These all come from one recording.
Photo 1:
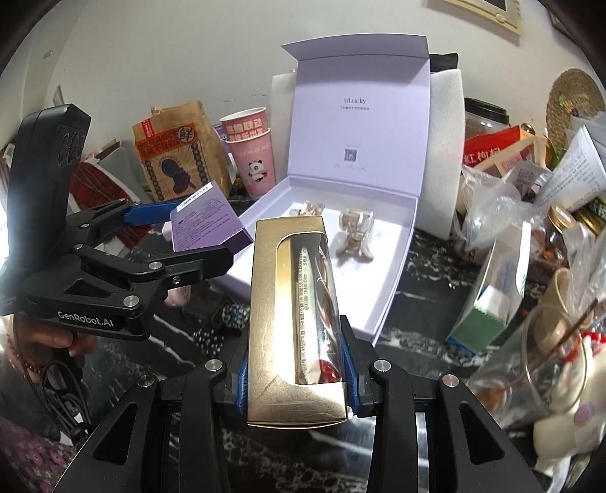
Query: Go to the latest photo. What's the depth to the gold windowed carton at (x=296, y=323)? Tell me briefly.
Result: The camera is 9.0cm from the gold windowed carton at (x=296, y=323).
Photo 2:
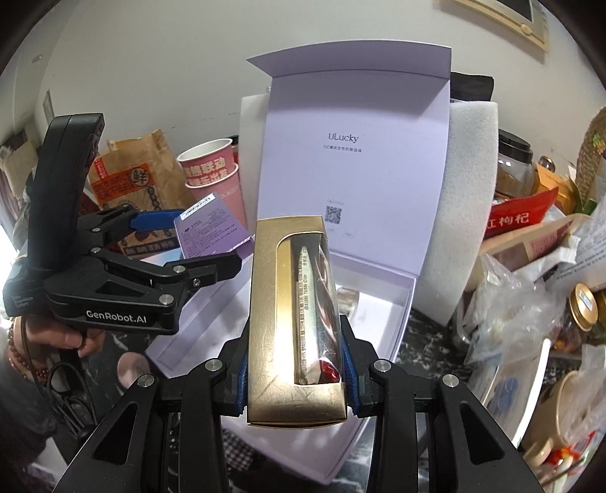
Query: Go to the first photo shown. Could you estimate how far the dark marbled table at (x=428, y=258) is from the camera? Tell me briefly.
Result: 29.2cm from the camera.
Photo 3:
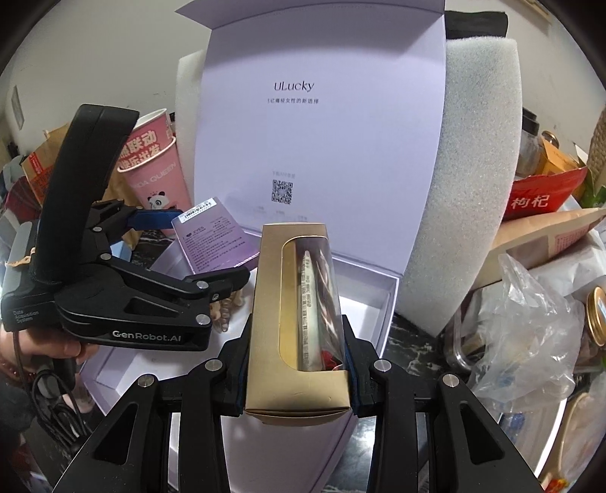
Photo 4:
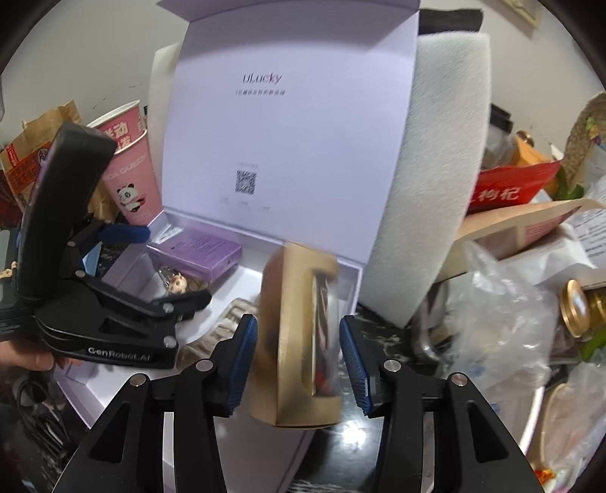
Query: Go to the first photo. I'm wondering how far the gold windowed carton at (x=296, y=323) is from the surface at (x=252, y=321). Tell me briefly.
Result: My estimate is 1.8cm.
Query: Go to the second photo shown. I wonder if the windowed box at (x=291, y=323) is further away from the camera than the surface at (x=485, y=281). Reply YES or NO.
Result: NO
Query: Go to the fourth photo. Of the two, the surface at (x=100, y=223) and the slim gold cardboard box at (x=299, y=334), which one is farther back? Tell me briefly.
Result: The surface at (x=100, y=223) is the more distant one.
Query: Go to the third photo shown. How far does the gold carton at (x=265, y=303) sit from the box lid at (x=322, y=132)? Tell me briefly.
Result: They're about 13.0cm apart.
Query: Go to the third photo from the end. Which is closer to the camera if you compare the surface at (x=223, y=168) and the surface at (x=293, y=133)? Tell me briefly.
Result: Going with the surface at (x=293, y=133).
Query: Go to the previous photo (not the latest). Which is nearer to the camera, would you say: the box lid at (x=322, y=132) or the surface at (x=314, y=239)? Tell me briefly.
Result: The surface at (x=314, y=239) is closer.
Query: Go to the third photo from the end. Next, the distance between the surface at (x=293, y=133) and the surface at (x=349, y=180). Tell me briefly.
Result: approx 9.4cm
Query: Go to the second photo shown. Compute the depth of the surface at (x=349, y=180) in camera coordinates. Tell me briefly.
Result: Roughly 24.3cm.
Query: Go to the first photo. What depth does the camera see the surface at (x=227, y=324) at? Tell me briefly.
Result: Depth: 24.6cm.
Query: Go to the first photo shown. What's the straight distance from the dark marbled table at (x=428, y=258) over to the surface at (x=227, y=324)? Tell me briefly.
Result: Somewhere around 27.6cm.
